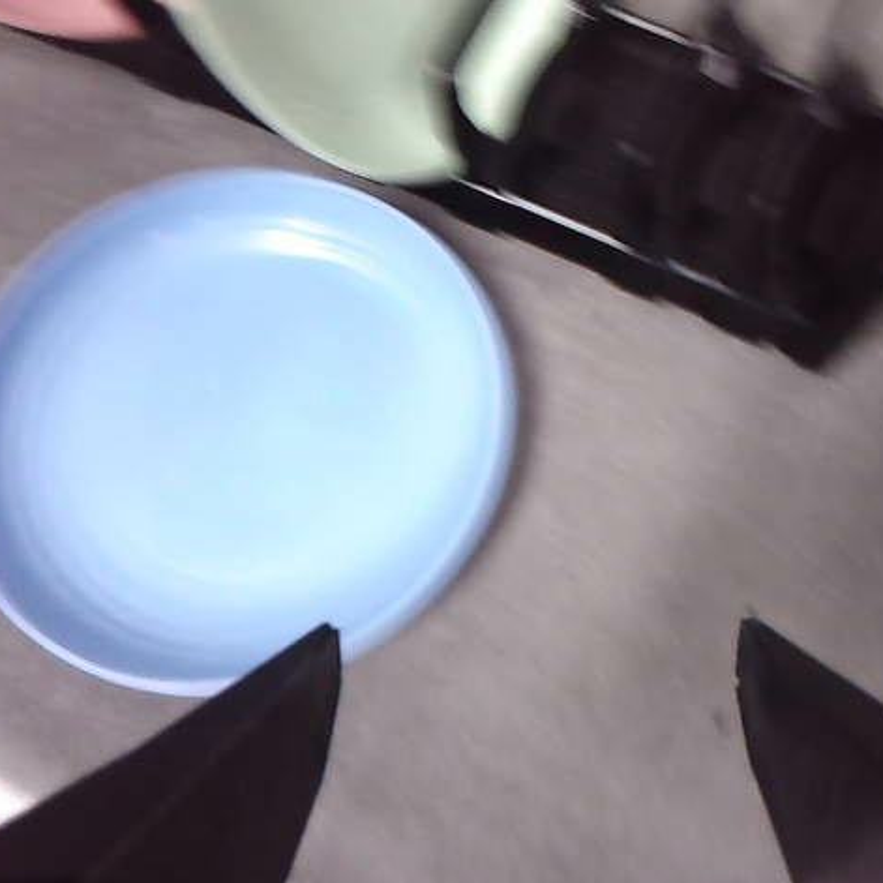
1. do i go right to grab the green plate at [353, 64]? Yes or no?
no
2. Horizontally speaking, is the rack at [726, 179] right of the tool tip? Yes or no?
yes
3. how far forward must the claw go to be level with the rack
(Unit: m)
about 0.26 m
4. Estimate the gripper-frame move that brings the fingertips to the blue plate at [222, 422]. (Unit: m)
left by 0.12 m, then down by 0.04 m, then forward by 0.21 m
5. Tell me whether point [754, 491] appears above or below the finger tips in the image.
above
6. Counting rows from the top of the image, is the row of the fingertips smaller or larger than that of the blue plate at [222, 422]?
larger
